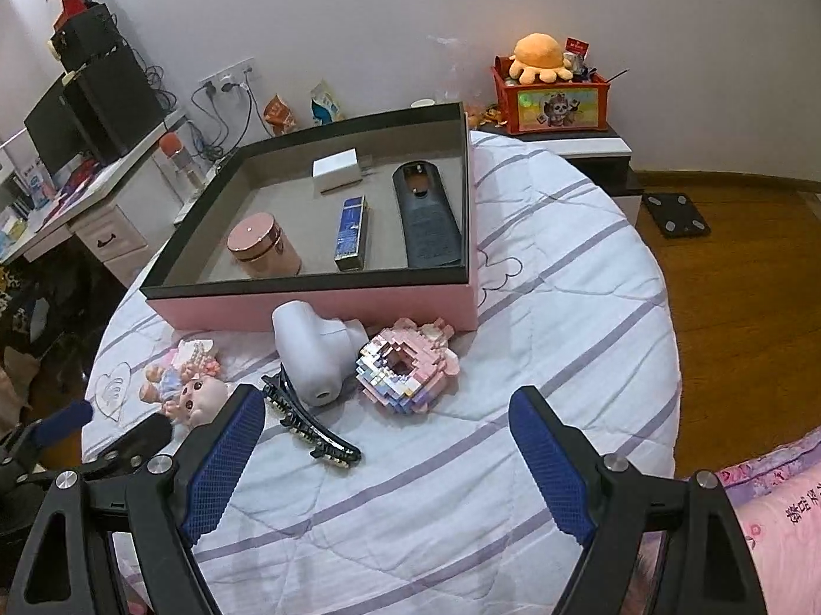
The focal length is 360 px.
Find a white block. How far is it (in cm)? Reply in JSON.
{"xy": [337, 170], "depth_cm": 36.3}
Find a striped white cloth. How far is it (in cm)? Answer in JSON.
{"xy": [510, 363], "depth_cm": 20.9}
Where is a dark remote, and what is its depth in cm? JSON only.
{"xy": [429, 213], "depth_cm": 29.2}
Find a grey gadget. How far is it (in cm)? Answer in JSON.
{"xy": [313, 357], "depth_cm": 20.3}
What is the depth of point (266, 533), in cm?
17.5
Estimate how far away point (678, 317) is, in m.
0.86
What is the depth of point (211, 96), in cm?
109.2
